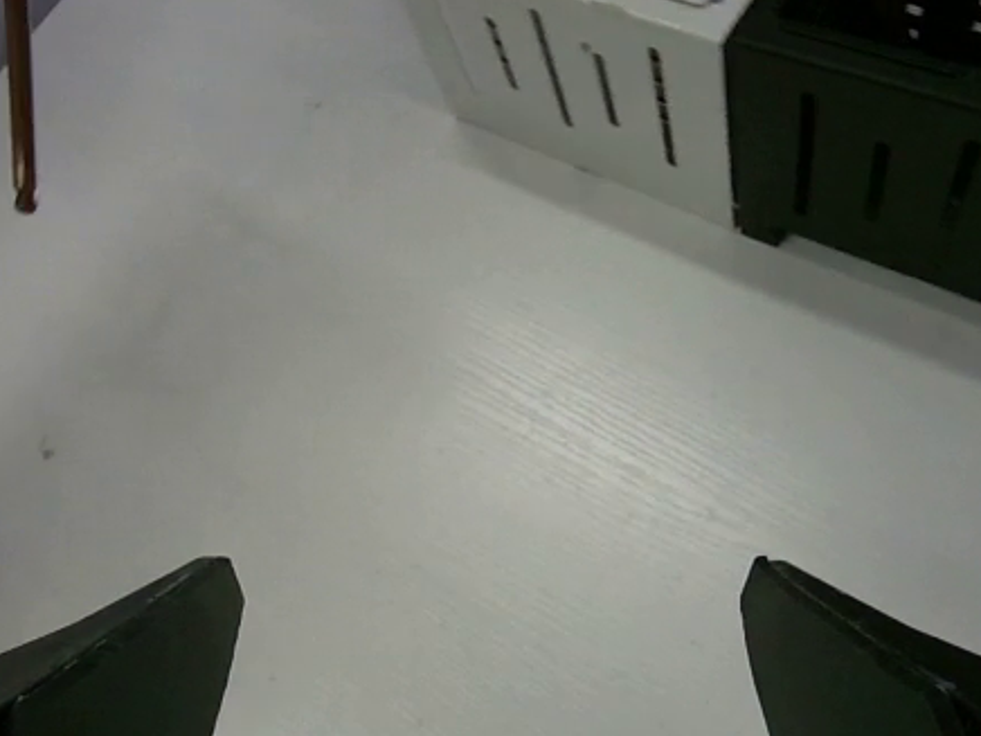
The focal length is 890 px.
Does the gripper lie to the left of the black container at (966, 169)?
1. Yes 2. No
1
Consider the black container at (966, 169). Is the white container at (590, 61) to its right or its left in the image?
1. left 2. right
1
